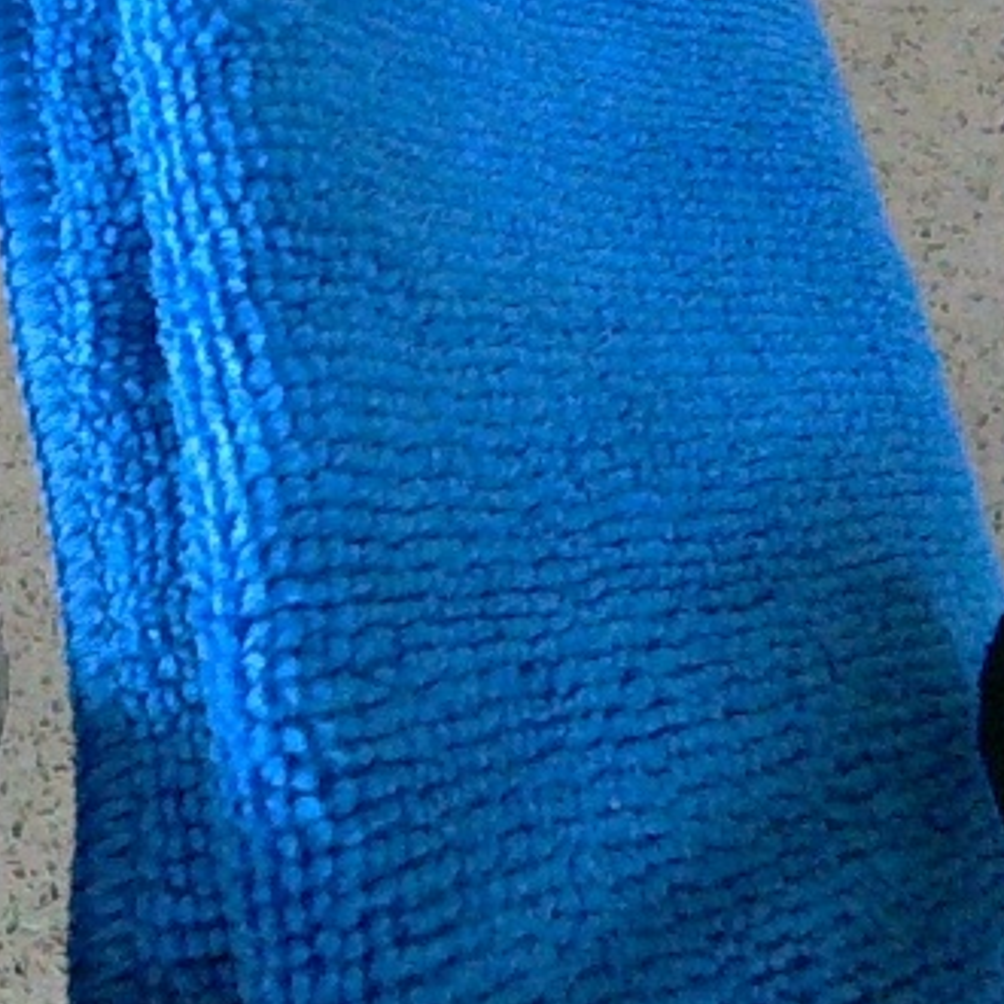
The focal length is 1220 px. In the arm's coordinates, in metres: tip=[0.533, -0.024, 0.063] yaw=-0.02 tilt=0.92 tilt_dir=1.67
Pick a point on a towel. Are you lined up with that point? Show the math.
Towel: pixel (533, 582)
Spot straight below the gripper: (472, 658)
Gap right in the image ~ 0.006 m
Gap up in the image ~ 0.003 m
Image right, in the arm's axes = (cos(yaw), sin(yaw)) = (cos(-0.02), sin(-0.02)) = (1.000, -0.020)
Image up, in the arm's axes = (-sin(yaw), cos(yaw)) = (0.020, 1.000)
Move = gap right * image right + gap up * image up = 0.006 * (1.000, -0.020) + 0.003 * (0.020, 1.000) = (0.006, 0.003) m
Target = tip + move = (0.533, -0.024) + (0.006, 0.003) = (0.539, -0.021) m
Distance to move = sqrt(0.006**2 + 0.003**2) = 0.007 m
Lined up (within 0.02 m)? 0.007 < 0.02, so yes
